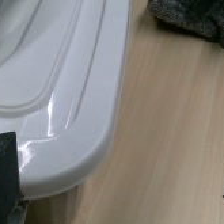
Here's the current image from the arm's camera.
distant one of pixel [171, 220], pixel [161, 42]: pixel [161, 42]
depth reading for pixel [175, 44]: 410 mm
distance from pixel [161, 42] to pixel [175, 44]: 20 mm
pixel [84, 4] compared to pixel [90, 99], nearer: pixel [90, 99]
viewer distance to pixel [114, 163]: 279 mm
